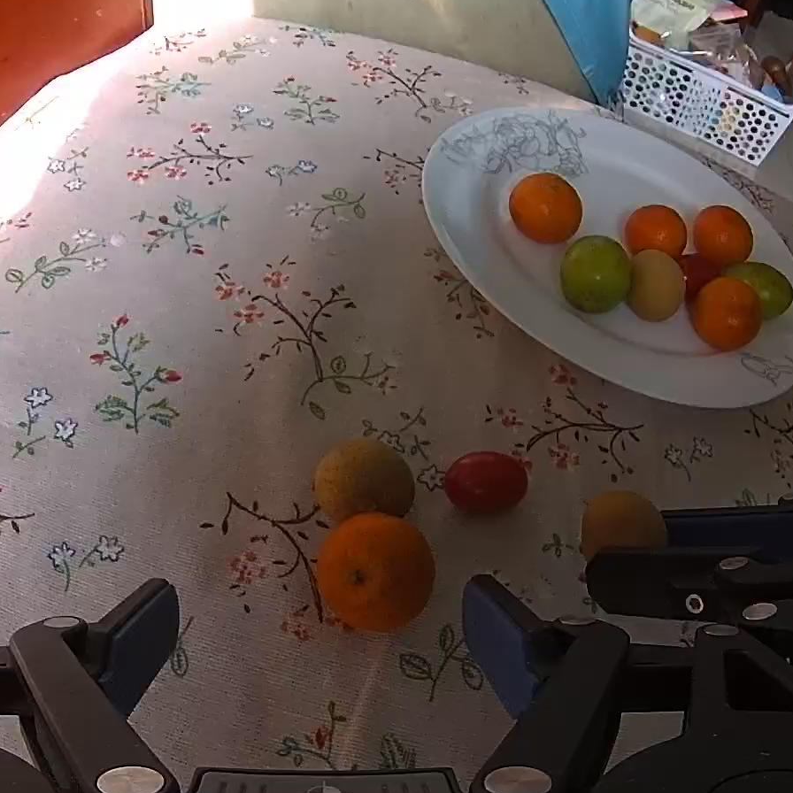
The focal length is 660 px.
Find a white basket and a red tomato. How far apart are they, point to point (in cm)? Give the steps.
White basket: pixel (704, 103), depth: about 99.4 cm
Red tomato: pixel (486, 481), depth: about 19.7 cm
Gap across the image: about 92.8 cm
Depth gap = 99.4 - 19.7 = 79.7 cm
Total distance = sqrt(gap across the image^2 + depth gap^2) = sqrt(92.8^2 + 79.7^2) = 122.3 cm
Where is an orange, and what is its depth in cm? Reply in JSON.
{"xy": [375, 569], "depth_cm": 16.8}
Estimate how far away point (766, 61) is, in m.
0.977
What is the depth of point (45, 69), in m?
0.328
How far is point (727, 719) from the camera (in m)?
0.064
